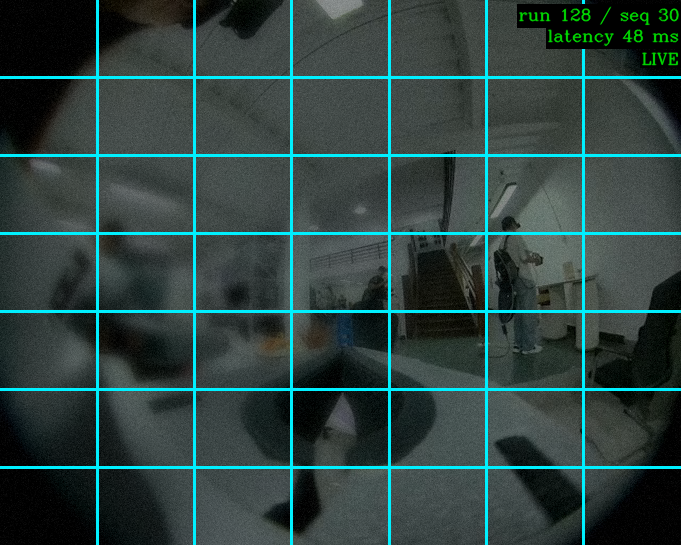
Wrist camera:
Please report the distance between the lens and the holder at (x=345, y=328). 0.88 m
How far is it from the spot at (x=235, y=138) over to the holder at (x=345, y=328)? 2.24 m
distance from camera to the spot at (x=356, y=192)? 6.77 m
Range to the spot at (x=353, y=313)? 1.53 m
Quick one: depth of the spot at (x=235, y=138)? 1.33 m
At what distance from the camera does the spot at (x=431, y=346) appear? 2.23 m
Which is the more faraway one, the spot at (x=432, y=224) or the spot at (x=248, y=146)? The spot at (x=432, y=224)
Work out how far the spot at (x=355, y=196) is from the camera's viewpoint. 7.09 m
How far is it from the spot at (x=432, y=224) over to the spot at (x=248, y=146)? 8.29 m
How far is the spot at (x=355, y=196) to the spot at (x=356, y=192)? 0.32 m
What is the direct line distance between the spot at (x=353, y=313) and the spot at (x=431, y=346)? 1.71 m
